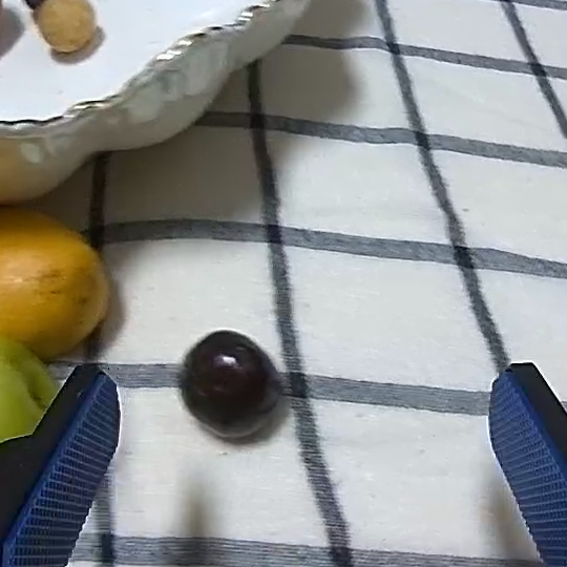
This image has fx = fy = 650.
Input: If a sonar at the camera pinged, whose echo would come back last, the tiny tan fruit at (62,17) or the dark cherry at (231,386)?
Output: the tiny tan fruit
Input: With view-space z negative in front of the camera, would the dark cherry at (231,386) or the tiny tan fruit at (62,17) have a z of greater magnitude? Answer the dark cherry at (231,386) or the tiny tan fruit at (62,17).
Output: the tiny tan fruit
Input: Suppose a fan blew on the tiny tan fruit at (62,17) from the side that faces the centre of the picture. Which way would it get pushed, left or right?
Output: left
